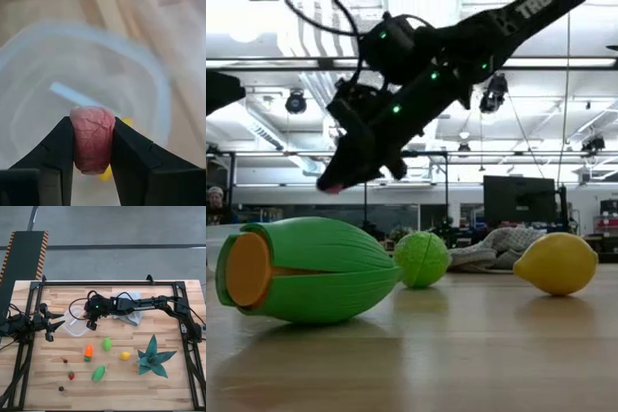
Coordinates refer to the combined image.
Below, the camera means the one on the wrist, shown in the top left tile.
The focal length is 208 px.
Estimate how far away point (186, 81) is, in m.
0.239
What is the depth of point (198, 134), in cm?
20.9
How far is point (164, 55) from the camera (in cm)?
25.9
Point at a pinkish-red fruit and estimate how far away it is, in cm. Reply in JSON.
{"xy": [92, 138], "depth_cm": 8.8}
